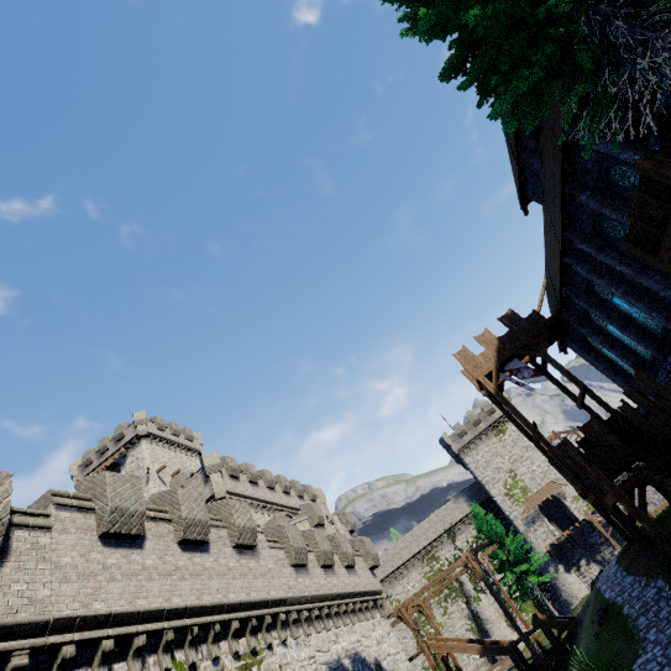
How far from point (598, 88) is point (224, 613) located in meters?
18.1

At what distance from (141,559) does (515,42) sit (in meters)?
16.9

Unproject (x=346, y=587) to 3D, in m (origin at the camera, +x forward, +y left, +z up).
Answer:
(22.12, -0.56, -13.46)

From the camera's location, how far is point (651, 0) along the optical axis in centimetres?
769

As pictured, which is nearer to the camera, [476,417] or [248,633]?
[248,633]

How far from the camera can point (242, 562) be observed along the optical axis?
15.9 metres

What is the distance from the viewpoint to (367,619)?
2268 centimetres

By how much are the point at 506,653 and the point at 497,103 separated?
33.3m

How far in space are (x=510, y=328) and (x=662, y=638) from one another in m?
16.7

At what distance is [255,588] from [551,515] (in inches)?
2137

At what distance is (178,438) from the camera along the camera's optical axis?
5234cm

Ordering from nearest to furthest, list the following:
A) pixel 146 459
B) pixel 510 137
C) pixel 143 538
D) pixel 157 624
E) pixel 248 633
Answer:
pixel 157 624 < pixel 143 538 < pixel 248 633 < pixel 510 137 < pixel 146 459

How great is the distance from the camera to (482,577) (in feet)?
94.8

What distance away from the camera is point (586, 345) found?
87.7 feet

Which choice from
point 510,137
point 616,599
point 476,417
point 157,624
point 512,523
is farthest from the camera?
point 476,417

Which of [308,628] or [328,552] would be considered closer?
[308,628]

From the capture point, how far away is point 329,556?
857 inches

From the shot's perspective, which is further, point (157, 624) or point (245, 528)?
point (245, 528)

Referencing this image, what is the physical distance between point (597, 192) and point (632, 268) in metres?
3.77

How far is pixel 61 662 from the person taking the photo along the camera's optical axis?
8827mm

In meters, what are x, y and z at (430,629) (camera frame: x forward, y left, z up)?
(52.27, -11.88, -36.78)

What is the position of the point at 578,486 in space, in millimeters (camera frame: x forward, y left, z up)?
(22144, -13142, -8074)

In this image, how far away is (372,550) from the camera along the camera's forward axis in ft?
90.0
